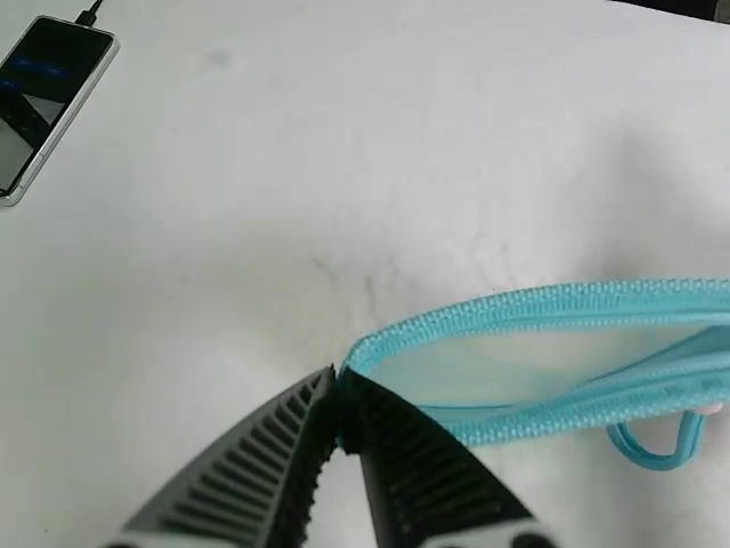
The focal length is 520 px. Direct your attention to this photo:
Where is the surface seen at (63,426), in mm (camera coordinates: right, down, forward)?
(-164, 90, 294)

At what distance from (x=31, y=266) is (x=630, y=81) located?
37.7 cm

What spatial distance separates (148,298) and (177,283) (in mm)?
18

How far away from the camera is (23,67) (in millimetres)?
319

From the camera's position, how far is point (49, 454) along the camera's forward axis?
292mm

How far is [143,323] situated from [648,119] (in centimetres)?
32.7

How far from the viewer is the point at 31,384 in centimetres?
29.7

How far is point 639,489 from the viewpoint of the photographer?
26.5 cm

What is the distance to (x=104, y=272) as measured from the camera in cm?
30.5

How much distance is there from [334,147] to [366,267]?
7.6 cm

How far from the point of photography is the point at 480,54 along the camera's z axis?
322mm

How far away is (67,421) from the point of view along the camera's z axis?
295mm

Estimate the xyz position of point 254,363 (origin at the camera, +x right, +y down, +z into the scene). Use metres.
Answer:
(-0.057, 0.056, 0.301)

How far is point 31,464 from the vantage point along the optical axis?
29.1cm

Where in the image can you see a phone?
[46,97]
